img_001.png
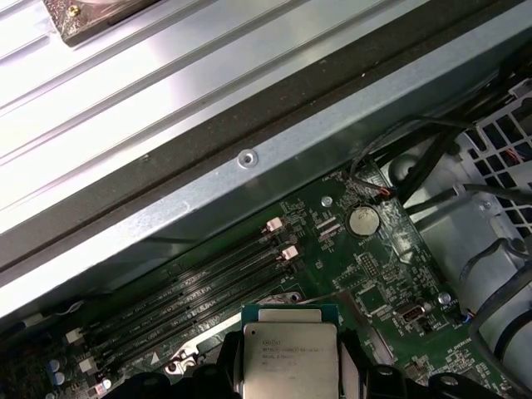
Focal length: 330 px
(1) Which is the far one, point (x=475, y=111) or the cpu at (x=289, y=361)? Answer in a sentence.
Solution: Point (x=475, y=111) is deeper.
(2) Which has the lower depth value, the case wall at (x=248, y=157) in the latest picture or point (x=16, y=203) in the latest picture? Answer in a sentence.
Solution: Pretty sure it's the case wall at (x=248, y=157) in the latest picture.
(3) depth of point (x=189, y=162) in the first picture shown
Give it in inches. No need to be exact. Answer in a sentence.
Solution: It's about 3 inches away.
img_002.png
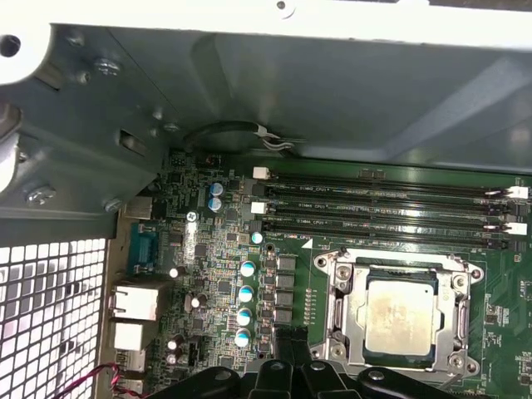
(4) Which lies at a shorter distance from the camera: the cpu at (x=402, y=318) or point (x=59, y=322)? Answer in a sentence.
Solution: Point (x=59, y=322) is nearer the lens.
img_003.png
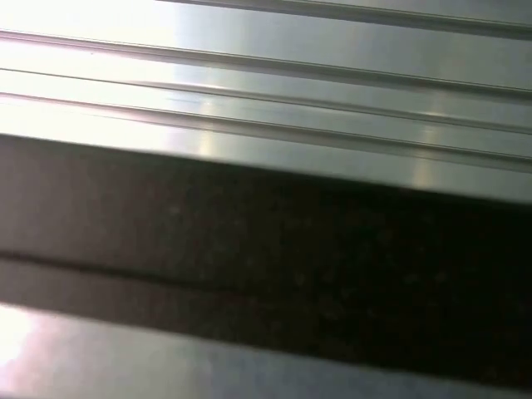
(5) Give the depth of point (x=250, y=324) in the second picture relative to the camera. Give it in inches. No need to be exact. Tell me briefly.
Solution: Depth: 8 inches.
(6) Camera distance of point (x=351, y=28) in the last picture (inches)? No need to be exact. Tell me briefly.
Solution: Around 8 inches.
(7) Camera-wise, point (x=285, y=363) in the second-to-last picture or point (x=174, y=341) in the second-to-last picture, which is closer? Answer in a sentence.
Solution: Pretty sure it's point (x=285, y=363) in the second-to-last picture.
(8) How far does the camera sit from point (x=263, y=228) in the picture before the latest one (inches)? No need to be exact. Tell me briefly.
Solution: Maybe 8 inches.
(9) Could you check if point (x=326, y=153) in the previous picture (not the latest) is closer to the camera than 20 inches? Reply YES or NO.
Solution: YES.
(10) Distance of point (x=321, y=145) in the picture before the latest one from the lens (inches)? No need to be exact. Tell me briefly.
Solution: 7 inches from the camera.
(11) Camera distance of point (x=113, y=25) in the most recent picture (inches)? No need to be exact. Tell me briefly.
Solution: Close to 8 inches.
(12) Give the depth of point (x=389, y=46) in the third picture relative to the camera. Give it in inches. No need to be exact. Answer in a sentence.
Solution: I'd say 7 inches.
